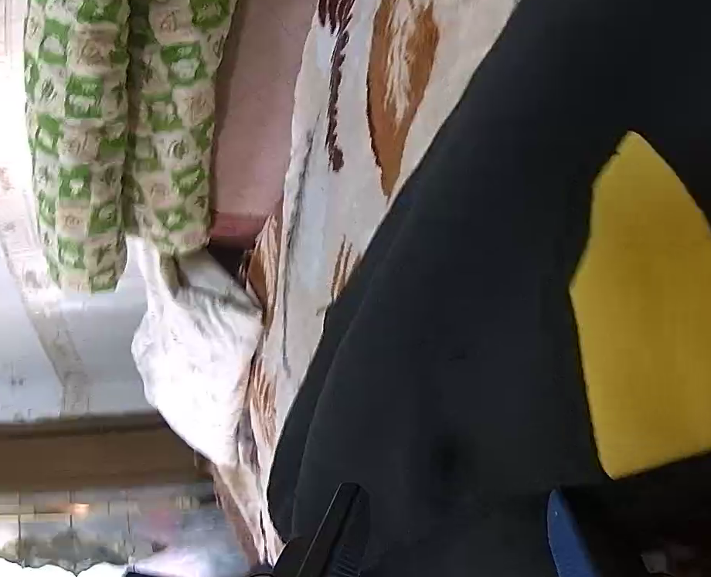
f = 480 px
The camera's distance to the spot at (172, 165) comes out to 45.6 cm.
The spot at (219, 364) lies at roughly 61.4 cm from the camera.
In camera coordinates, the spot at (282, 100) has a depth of 47.0 cm.
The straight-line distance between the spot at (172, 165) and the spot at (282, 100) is 12.9 cm.
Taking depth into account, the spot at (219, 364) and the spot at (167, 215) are 21.4 cm apart.
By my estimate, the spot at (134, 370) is 132.3 cm from the camera.
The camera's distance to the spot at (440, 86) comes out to 18.0 cm.
